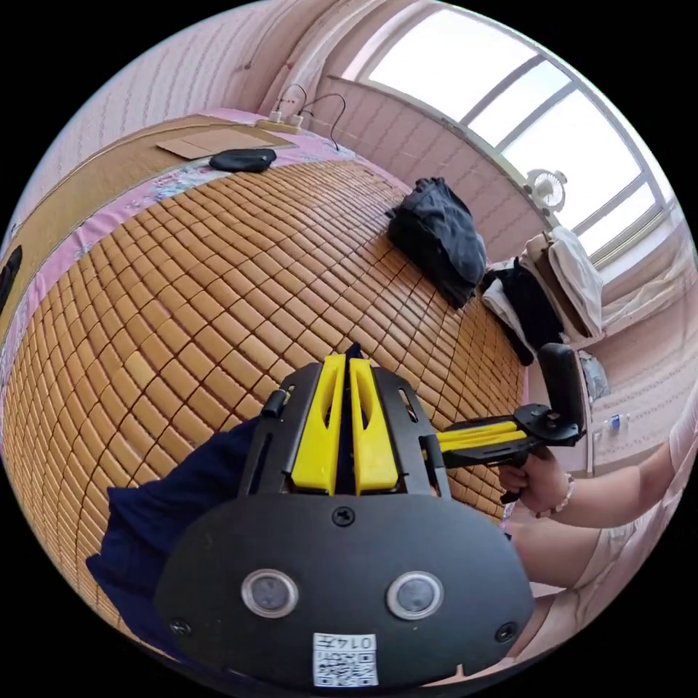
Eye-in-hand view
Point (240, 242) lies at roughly 26.7 cm from the camera.
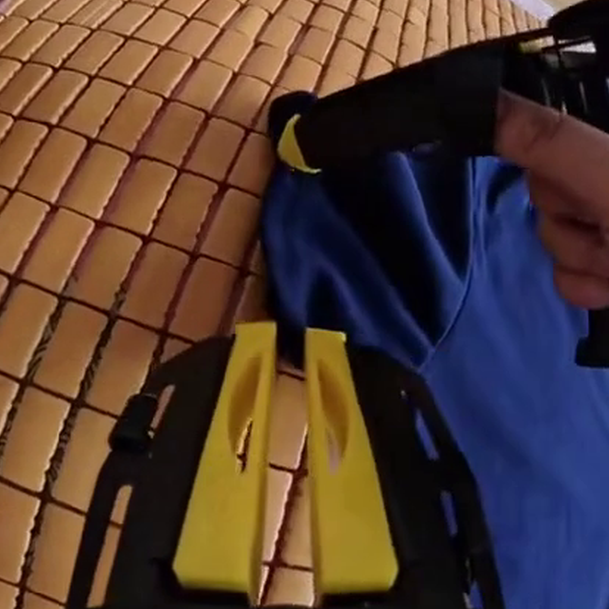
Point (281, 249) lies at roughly 22.9 cm from the camera.
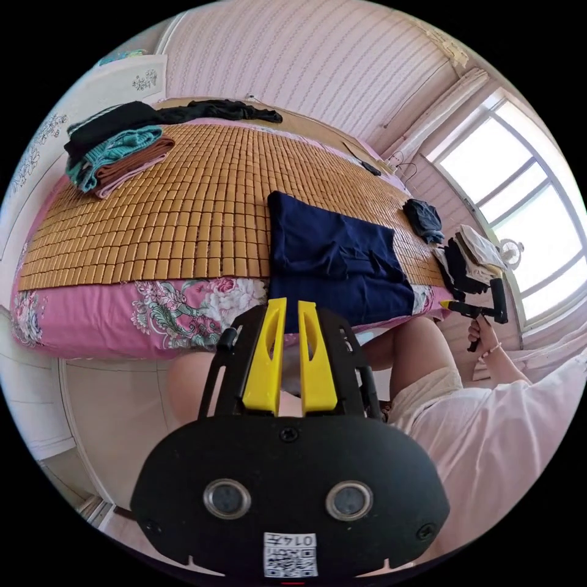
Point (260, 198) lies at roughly 46.5 cm from the camera.
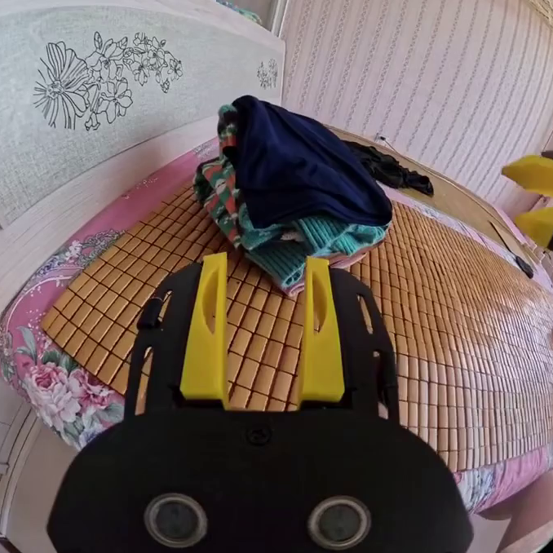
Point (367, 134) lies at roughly 177.2 cm from the camera.
